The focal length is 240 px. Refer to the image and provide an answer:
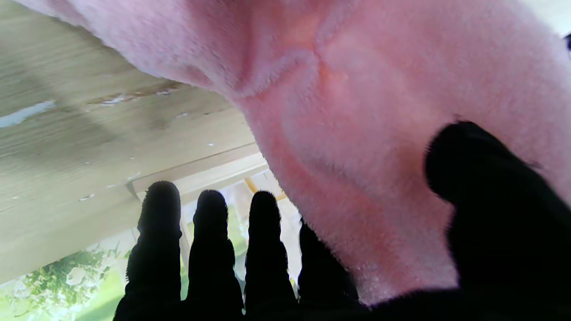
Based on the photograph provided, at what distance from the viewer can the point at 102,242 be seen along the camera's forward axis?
47.6 cm

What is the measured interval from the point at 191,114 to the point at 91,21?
0.109m

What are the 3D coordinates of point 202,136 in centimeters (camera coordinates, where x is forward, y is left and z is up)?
(24.3, 7.3, 2.5)

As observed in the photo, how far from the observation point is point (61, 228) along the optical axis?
0.300 meters

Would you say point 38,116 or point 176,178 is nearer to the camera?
point 38,116

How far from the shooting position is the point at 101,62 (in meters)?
0.117

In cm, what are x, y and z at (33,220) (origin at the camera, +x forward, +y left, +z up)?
(24.3, 24.6, -5.9)

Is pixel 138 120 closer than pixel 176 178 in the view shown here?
Yes

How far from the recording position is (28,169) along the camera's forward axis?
16.6 cm

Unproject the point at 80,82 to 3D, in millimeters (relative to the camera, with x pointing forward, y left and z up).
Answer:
(122, 99, 40)

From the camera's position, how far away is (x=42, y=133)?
0.142 m

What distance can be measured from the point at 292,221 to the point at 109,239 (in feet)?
1.217

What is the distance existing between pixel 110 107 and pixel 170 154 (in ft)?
0.328

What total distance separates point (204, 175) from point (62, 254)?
13.11 inches

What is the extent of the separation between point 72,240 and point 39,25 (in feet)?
1.313

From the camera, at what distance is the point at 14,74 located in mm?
103

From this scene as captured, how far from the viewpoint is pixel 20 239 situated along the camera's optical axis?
271 mm

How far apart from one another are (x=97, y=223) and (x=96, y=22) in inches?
13.65

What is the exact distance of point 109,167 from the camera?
0.215m

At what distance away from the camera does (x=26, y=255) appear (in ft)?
1.095

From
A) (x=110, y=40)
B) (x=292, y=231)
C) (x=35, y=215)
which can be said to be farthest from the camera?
(x=292, y=231)

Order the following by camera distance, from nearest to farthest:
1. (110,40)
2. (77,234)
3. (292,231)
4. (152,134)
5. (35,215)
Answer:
1. (110,40)
2. (152,134)
3. (35,215)
4. (77,234)
5. (292,231)

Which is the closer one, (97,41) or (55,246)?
(97,41)
